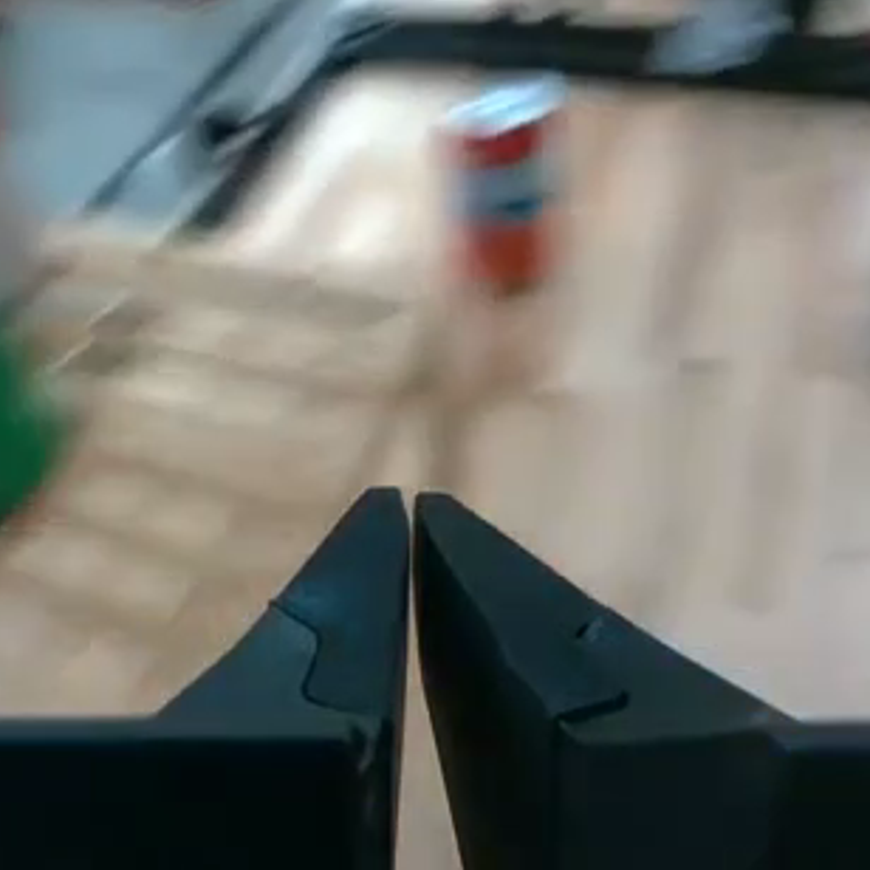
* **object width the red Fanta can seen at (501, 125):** 0.053 meters
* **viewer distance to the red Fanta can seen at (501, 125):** 0.509 meters
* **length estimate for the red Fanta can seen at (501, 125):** 0.131 meters
